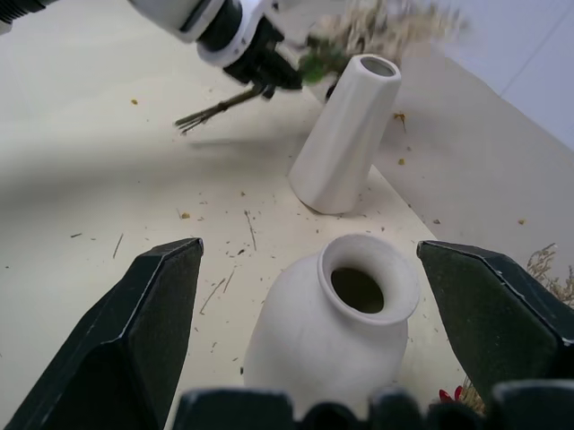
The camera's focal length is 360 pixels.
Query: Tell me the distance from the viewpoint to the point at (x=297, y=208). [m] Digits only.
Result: 0.365
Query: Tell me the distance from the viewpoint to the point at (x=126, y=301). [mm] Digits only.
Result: 64
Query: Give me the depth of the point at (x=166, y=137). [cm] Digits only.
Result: 37.9
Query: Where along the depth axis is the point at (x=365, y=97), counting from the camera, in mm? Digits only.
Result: 277
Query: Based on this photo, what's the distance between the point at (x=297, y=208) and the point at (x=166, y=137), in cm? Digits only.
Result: 16.0
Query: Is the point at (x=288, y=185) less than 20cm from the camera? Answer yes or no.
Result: no
